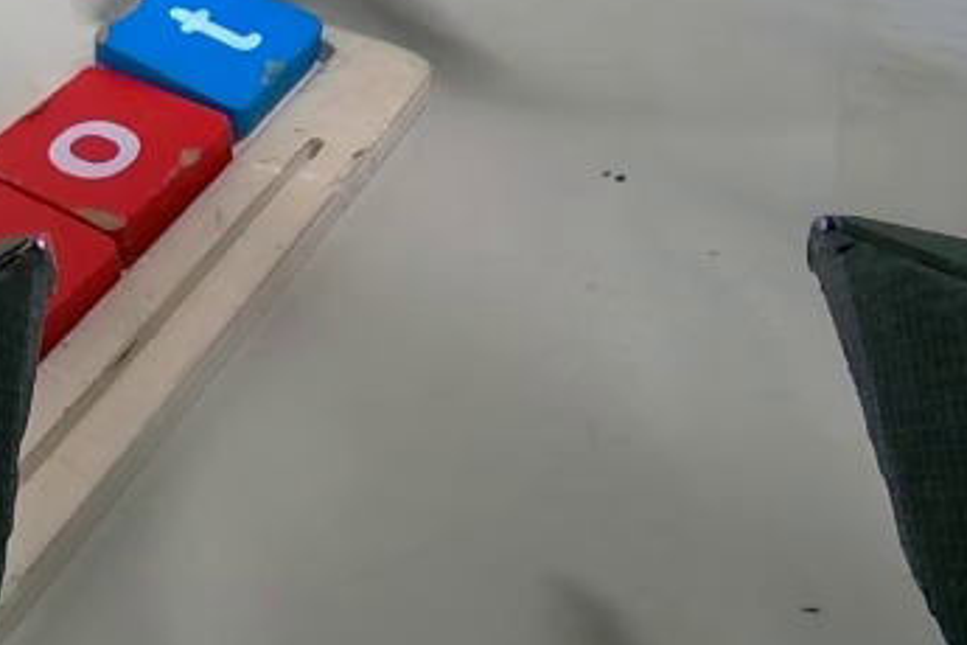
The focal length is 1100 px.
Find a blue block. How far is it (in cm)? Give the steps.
Pixel: (211, 37)
Opposite edges: (140, 5), (293, 83)
Apparent span = √((293 - 140)² + (83 - 5)²) = 172 px
True span ≈ 3.4 cm
Distance = focal length × true span / apparent span = 1100 × 3.4 / 172 = 21.7 cm
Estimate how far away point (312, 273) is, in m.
0.177
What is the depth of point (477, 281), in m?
0.177
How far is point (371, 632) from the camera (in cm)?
13.2
